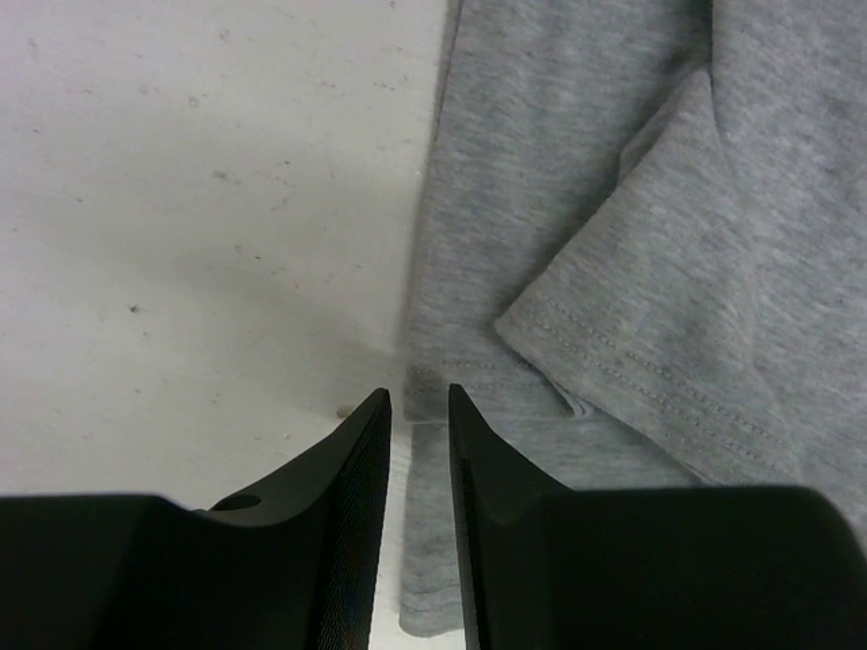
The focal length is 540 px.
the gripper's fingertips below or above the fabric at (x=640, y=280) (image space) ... below
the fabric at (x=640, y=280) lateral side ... right
